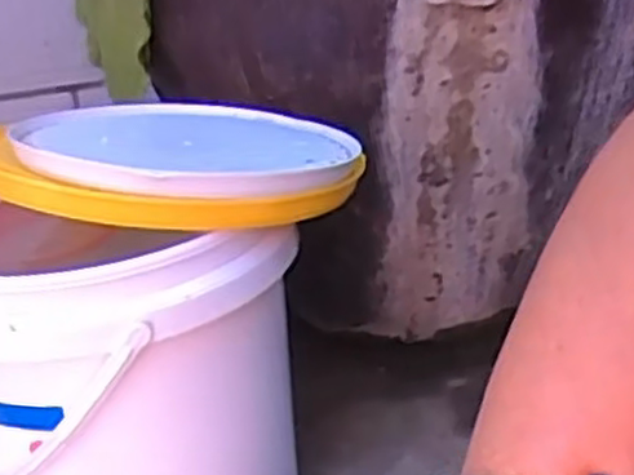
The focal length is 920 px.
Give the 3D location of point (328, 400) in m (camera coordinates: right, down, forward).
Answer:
(0.013, 0.179, 1.001)

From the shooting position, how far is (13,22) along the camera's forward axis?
132.1 centimetres

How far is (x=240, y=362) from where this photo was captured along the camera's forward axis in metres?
0.658

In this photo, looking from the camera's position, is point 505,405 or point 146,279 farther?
point 146,279

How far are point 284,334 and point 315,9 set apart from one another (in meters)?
0.272

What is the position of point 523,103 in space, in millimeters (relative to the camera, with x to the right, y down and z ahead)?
(187, -121, 830)

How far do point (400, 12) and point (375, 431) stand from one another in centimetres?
42.3

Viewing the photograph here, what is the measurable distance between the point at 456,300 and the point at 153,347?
49.0 cm

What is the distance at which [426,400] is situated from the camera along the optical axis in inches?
38.85

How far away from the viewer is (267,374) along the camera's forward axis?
69.0 centimetres

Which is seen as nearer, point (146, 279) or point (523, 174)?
point (146, 279)

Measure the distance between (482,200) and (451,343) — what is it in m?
0.226

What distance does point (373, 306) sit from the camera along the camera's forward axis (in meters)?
1.033

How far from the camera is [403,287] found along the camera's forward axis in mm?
1000

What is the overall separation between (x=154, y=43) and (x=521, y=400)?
2.200 feet

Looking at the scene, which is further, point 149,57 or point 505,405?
point 149,57

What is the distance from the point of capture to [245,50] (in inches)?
32.23

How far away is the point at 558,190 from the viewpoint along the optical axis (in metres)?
0.928

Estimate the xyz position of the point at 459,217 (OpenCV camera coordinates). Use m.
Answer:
(0.141, -0.020, 0.914)

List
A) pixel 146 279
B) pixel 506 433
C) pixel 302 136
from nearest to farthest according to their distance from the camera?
pixel 506 433, pixel 146 279, pixel 302 136

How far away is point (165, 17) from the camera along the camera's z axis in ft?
2.751

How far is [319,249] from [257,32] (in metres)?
0.240

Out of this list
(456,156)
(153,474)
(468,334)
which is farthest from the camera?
(468,334)
